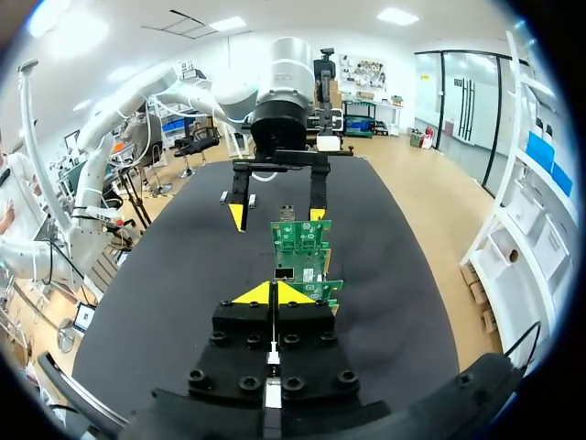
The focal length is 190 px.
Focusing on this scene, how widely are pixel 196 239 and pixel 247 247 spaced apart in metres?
0.13

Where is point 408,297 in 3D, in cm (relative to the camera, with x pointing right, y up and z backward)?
(21.1, -13.9, -24.7)

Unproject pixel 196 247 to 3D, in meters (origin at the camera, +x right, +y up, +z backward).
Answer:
(-0.184, -0.072, -0.389)

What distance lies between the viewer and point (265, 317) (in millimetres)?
73

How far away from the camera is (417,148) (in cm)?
288.0

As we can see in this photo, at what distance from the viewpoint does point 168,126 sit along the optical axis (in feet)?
11.71

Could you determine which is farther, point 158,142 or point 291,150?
point 158,142

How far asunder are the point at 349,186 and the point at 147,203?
8.520 feet

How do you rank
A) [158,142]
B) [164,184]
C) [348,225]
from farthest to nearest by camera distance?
[164,184]
[158,142]
[348,225]

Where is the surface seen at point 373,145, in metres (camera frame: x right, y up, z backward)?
(1.614, 1.203, -2.972)

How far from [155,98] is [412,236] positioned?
0.86 m

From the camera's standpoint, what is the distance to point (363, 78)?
3.04 metres

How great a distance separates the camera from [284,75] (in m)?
0.24

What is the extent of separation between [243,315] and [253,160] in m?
0.23

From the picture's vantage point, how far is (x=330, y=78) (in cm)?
160.1

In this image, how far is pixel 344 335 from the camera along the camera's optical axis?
8.75 inches

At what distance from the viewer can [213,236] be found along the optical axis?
41.1 cm

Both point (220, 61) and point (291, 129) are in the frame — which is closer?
point (291, 129)

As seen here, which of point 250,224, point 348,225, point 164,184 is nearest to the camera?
point 348,225

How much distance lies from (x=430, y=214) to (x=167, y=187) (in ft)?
10.62

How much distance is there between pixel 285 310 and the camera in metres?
0.08

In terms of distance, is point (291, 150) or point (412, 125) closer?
point (291, 150)

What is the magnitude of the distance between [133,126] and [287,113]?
2435 mm
